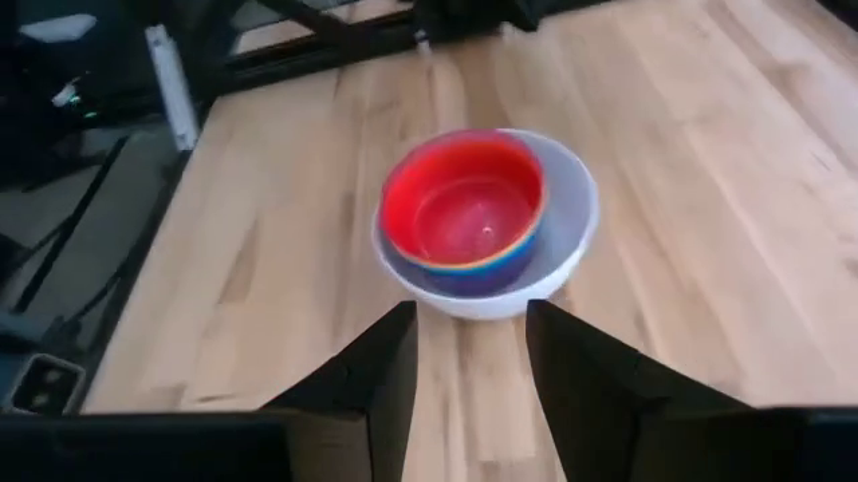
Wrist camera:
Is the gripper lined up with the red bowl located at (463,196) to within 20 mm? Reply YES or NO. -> NO
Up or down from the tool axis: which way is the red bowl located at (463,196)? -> down
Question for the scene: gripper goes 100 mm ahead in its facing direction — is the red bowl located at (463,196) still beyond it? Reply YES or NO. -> YES
